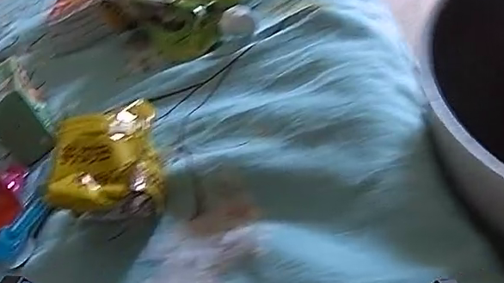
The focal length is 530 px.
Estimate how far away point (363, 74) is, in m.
0.237
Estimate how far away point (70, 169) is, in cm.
23.2
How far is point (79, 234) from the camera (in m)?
0.259
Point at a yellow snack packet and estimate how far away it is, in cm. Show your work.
Location: (107, 169)
Edge pixels: (51, 169), (158, 155)
Size in pixels = √((158 - 51)² + (169 - 155)²) = 108 px
Physical size ≈ 4.9 cm
Depth = focal length · physical size / size in pixels = 530 · 4.9 / 108 = 24.0 cm
